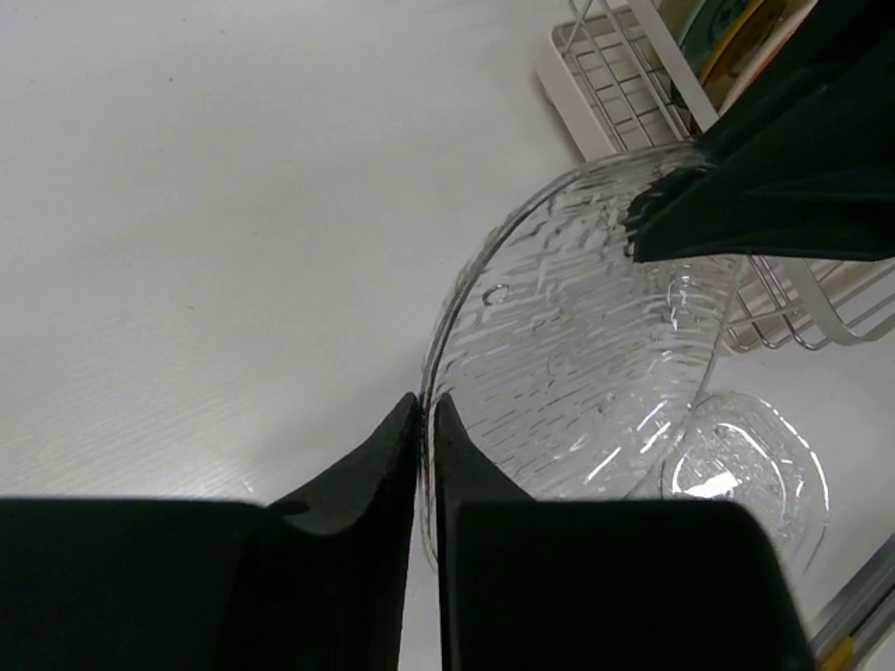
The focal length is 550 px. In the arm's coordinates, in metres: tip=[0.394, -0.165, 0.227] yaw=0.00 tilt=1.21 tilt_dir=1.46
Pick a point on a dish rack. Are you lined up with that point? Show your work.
Dish rack: at (610, 66)
Where the gripper would land, going straight down: (342, 464)
Error right in the image: about 0.183 m
Error up in the image: about 0.312 m
Image right, in the arm's axes = (cos(yaw), sin(yaw)) = (cos(0.00), sin(0.00)) = (1.000, 0.000)
Image up, in the arm's axes = (-sin(yaw), cos(yaw)) = (0.000, 1.000)
Move = error right * image right + error up * image up = 0.183 * (1.000, 0.000) + 0.312 * (0.000, 1.000) = (0.183, 0.312) m
New position = tip + move = (0.394, -0.165) + (0.183, 0.312) = (0.577, 0.147) m
Length of the move = sqrt(0.183^2 + 0.312^2) = 0.362 m
Lined up (within 0.02 m)? 0.362 >= 0.02, so no
